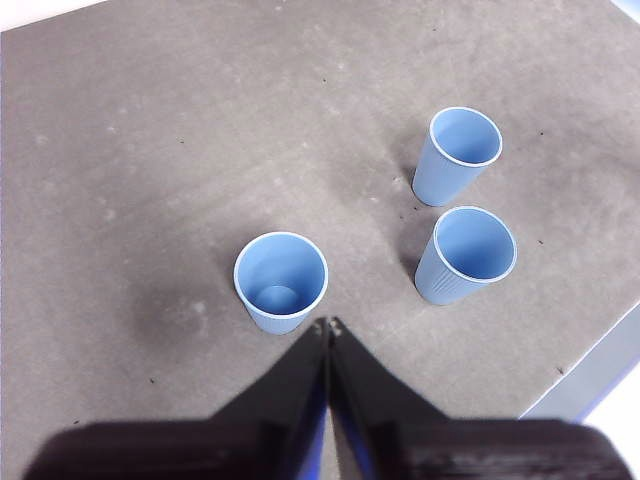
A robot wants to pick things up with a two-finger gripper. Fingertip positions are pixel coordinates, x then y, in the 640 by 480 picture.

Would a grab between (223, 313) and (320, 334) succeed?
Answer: No

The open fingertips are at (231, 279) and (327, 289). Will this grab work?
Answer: Yes

